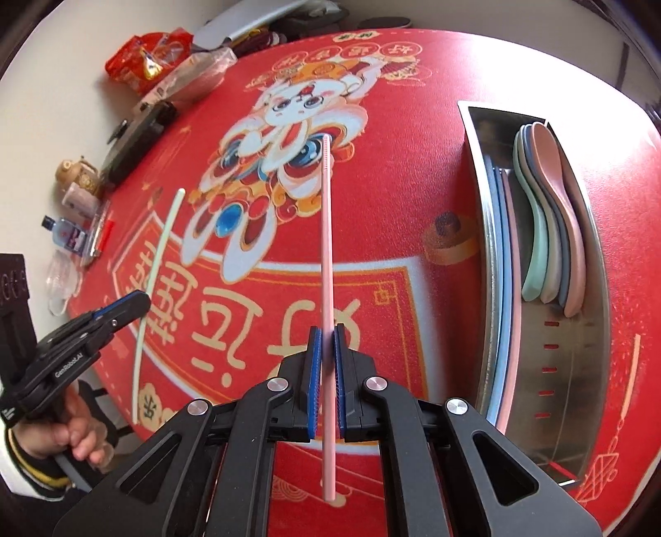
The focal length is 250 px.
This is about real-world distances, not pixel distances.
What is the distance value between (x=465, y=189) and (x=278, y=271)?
0.548ft

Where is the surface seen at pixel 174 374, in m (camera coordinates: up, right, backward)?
(-0.100, -0.150, -0.207)

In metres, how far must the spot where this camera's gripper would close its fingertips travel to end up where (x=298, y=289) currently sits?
0.07

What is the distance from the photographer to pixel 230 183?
10.55 inches

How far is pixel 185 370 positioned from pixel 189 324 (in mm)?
45

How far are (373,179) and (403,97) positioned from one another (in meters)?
0.14

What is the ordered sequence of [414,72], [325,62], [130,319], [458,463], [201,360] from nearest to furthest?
[458,463]
[130,319]
[201,360]
[414,72]
[325,62]

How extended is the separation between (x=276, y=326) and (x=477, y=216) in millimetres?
175

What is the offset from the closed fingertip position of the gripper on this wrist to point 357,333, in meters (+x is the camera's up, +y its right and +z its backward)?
(-0.004, 0.020, -0.039)

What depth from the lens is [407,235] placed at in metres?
0.18

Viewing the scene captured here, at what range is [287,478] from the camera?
5.68 inches

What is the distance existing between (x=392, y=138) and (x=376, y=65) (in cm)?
18.6

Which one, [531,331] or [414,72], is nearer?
[531,331]

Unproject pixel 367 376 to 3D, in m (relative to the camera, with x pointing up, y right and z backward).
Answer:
(-0.036, 0.015, -0.084)

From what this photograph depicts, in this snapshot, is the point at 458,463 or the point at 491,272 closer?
the point at 458,463

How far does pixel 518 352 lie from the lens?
122mm

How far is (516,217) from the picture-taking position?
0.500 feet

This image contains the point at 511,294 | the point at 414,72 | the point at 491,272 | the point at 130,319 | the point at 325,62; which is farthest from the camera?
the point at 325,62

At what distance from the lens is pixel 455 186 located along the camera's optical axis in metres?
0.18

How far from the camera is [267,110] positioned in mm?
307

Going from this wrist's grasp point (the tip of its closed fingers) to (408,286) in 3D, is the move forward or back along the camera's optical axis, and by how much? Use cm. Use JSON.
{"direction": "forward", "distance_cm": 3.8}

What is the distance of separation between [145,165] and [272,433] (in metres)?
0.58

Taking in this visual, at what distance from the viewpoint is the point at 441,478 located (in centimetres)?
5.3

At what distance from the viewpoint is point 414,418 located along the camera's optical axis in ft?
0.20

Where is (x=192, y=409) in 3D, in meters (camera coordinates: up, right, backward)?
(-0.042, -0.041, -0.063)

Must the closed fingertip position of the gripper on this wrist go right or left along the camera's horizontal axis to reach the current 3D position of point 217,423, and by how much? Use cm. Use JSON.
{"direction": "left", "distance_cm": 3.5}

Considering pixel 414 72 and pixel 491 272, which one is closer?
pixel 491 272
